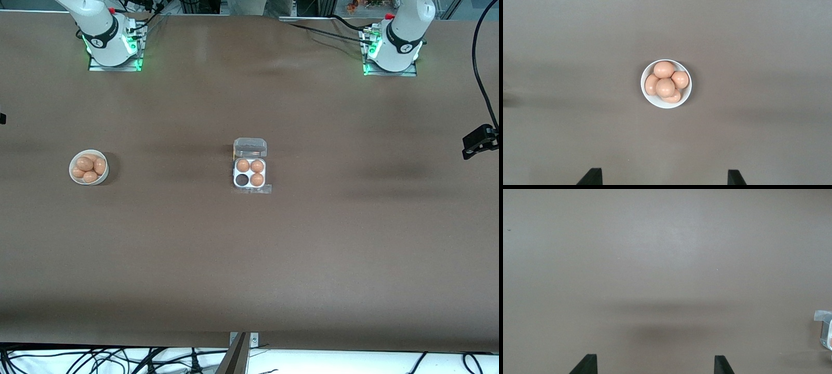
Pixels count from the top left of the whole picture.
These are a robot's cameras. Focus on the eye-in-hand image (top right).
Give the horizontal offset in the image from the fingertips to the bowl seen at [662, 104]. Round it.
Left by 3 centimeters

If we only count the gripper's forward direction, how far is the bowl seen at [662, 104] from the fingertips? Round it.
37 centimeters

